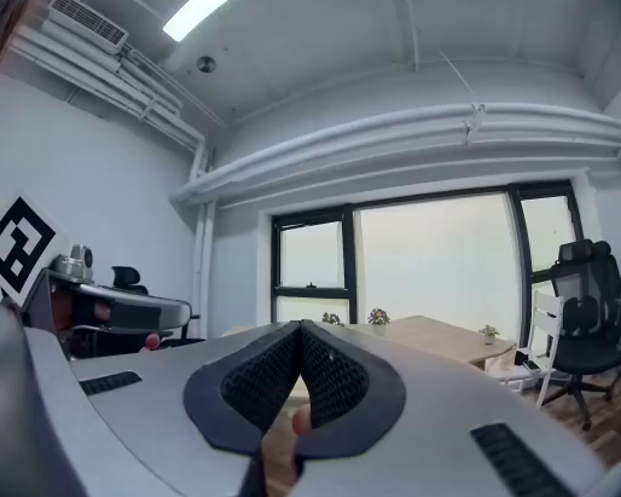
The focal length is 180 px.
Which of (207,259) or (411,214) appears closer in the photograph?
(411,214)

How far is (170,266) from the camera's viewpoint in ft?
6.11

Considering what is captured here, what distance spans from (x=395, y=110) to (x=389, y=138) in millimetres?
550

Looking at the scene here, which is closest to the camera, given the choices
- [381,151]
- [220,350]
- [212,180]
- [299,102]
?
[220,350]

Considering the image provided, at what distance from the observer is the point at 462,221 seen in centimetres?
142.5

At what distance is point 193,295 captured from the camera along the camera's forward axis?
6.205 ft

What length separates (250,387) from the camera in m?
0.07

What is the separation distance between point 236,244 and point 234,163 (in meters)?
0.94

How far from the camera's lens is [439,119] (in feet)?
2.76

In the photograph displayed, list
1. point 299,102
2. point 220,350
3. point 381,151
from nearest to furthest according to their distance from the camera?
1. point 220,350
2. point 381,151
3. point 299,102

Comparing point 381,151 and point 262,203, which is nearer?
point 381,151

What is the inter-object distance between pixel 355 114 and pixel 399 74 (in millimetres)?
723

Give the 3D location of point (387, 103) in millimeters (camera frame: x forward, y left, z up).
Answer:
(1352, -749, 1345)

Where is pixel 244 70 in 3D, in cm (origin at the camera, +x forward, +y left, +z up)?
(143.8, 72.7, 200.9)

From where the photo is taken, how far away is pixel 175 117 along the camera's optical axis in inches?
56.55

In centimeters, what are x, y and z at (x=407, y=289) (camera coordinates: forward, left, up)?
(158.5, -89.7, -38.9)

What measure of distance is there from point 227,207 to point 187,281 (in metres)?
1.10

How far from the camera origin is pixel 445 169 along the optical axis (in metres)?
1.24

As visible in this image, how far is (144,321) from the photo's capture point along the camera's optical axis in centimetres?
11.6

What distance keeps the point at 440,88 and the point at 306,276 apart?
2353 millimetres

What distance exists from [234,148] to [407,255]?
241.3 centimetres

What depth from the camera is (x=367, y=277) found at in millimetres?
1744

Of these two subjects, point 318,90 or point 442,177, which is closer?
point 442,177
